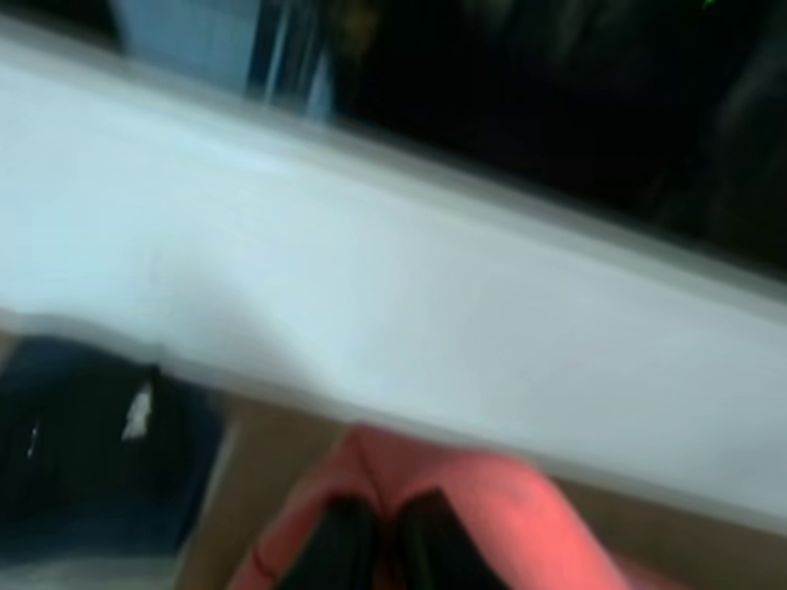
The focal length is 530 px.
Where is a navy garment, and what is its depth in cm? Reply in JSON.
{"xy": [58, 485], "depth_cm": 53.5}
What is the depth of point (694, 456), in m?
0.772
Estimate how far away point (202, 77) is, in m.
0.581
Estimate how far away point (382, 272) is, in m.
0.619
